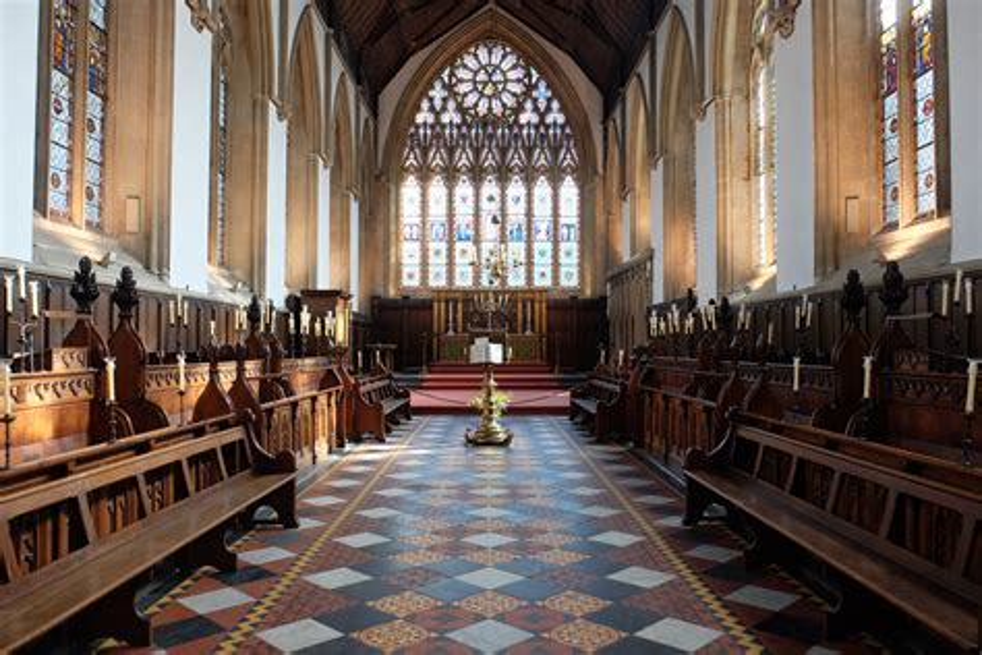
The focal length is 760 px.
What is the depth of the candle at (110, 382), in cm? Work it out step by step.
Edges: (110, 356), (111, 402)
True span ≈ 30.3 cm
Span in the image = √((111 - 110)² + (402 - 356)²) = 46 px
Depth = focal length × true span / span in the image = 760 × 30.3 / 46 = 500.6 cm
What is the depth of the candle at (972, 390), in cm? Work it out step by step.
Edges: (973, 358), (968, 415)
True span ≈ 26.9 cm
Span in the image = √((973 - 968)² + (415 - 358)²) = 57 px
Depth = focal length × true span / span in the image = 760 × 26.9 / 57 = 358.7 cm
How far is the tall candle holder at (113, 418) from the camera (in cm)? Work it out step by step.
Edges: (111, 399), (113, 442)
True span ≈ 28.2 cm
Span in the image = √((113 - 111)² + (442 - 399)²) = 43 px
Depth = focal length × true span / span in the image = 760 × 28.2 / 43 = 498.4 cm
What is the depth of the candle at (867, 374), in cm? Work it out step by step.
Edges: (868, 355), (865, 399)
True span ≈ 28.8 cm
Span in the image = √((868 - 865)² + (399 - 355)²) = 44 px
Depth = focal length × true span / span in the image = 760 × 28.8 / 44 = 497.5 cm
